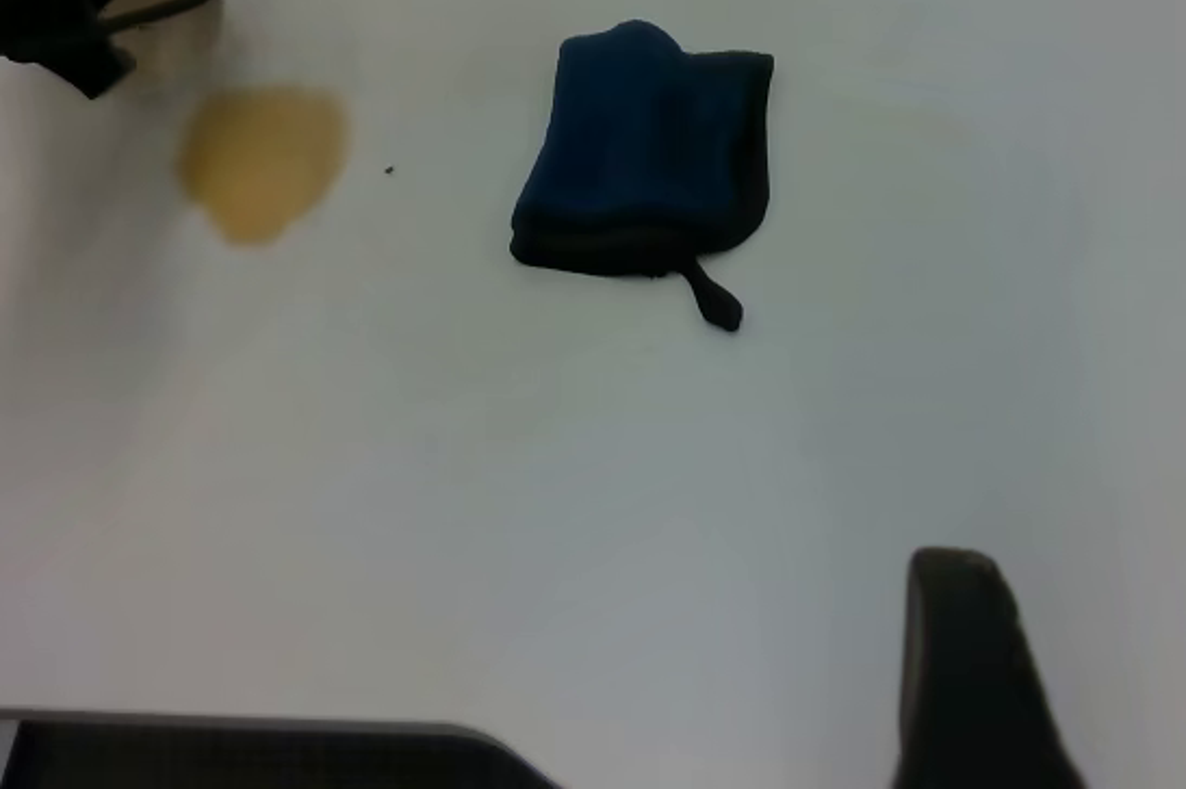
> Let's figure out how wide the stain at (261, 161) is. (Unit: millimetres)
74 mm
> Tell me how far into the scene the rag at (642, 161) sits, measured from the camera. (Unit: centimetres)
56.4 cm
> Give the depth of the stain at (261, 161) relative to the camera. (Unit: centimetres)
60.5 cm
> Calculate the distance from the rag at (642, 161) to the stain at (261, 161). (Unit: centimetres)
18.0 cm
